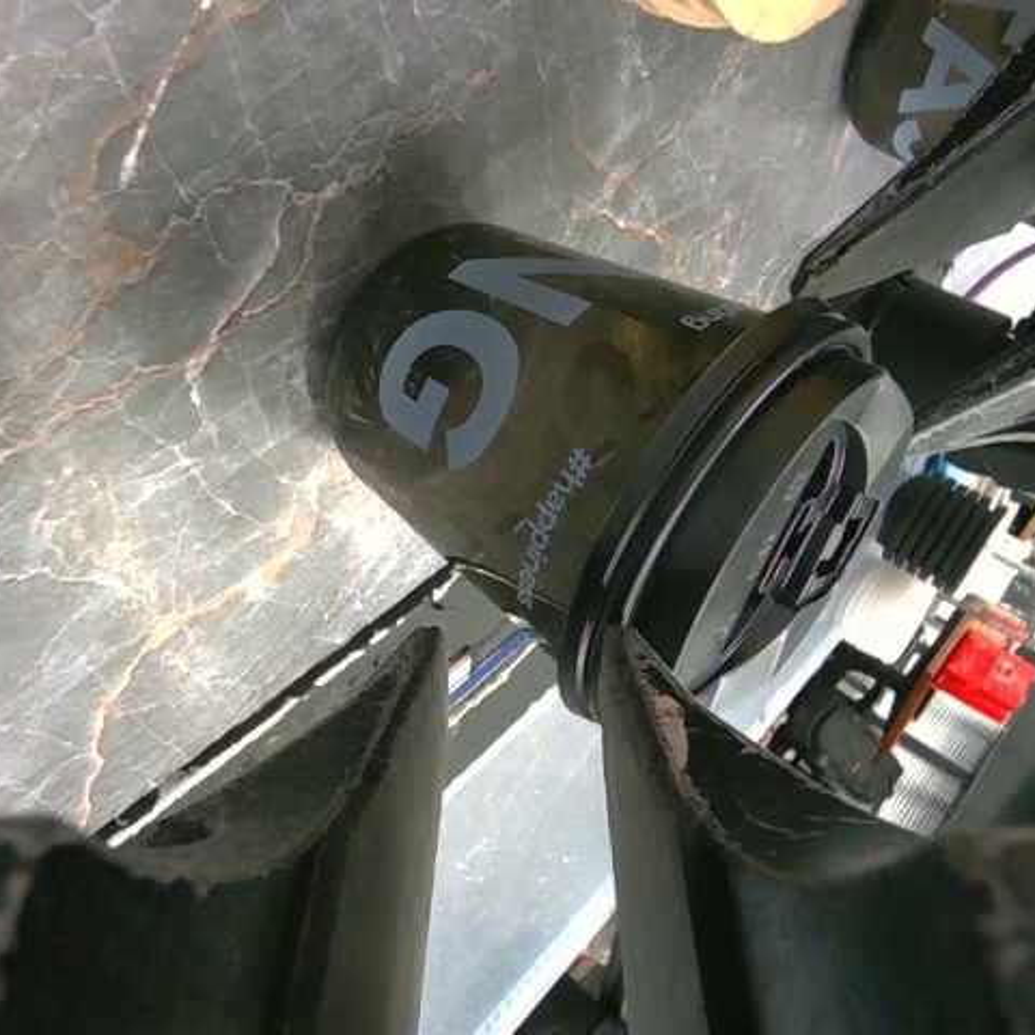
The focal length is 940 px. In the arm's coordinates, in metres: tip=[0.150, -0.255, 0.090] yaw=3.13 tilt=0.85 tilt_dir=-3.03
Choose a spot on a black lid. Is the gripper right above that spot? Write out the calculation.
Black lid: pixel (742, 516)
Where the gripper would land: (210, 420)
Offset right in the image: about 0.031 m
Offset up in the image: about 0.017 m (measured in the arm's xy plane; from this camera angle, the point appears below the landing spot)
Image right, in the arm's axes = (cos(yaw), sin(yaw)) = (cos(3.13), sin(3.13)) = (-1.000, 0.012)
Image up, in the arm's axes = (-sin(yaw), cos(yaw)) = (-0.012, -1.000)
Move = offset right * image right + offset up * image up = 0.031 * (-1.000, 0.012) + 0.017 * (-0.012, -1.000) = (-0.031, -0.017) m
Goal = tip + move = (0.150, -0.255) + (-0.031, -0.017) = (0.119, -0.272) m
Length of the move = sqrt((-0.031)^2 + (-0.017)^2) = 0.035 m
Lined up (within 0.02 m)? 0.035 >= 0.02, so no
